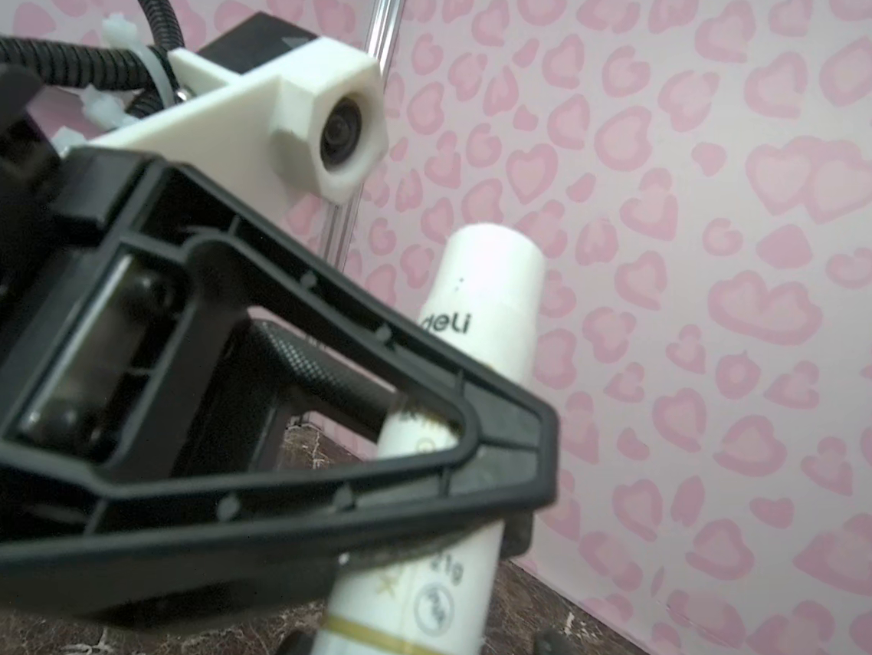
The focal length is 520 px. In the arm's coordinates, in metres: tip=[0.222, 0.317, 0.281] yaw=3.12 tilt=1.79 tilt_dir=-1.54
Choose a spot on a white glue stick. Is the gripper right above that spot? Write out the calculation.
White glue stick: at (408, 607)
Spot straight below the gripper: (415, 624)
Gap right in the image ≈ -0.006 m
Gap up in the image ≈ -0.017 m (as if seen from straight overhead; perspective puts the point's pixel above the landing spot)
Image right, in the arm's axes = (cos(yaw), sin(yaw)) = (cos(3.12), sin(3.12)) = (-1.000, 0.022)
Image up, in the arm's axes = (-sin(yaw), cos(yaw)) = (-0.022, -1.000)
Move = gap right * image right + gap up * image up = -0.006 * (-1.000, 0.022) + (-0.017) * (-0.022, -1.000) = (0.006, 0.017) m
Target = tip + move = (0.222, 0.317) + (0.006, 0.017) = (0.228, 0.334) m
Distance to move = sqrt(0.006^2 + 0.017^2) = 0.018 m
Lined up (within 0.02 m)? 0.018 < 0.02, so yes
